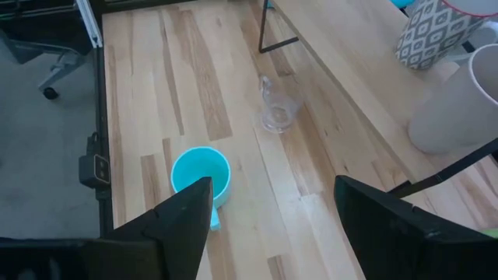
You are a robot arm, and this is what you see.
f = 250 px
Leaving out the nearer of the white mug at (454,124) and the turquoise mug at (201,162) to the camera, is the white mug at (454,124) the one left?
=> no
Which sideways direction, right or left, would not bring the gripper nearer to the turquoise mug at (201,162) as the camera sees it?
=> right
Does reaching the turquoise mug at (201,162) with the camera take a longer move than reaching the white mug at (454,124)?
=> yes
If the white mug at (454,124) is struck on the side facing toward the turquoise mug at (201,162), which way does it get knocked from the camera's view, right or left?
=> right
Facing the lens head-on, would the white mug at (454,124) be off to your left or right?
=> left
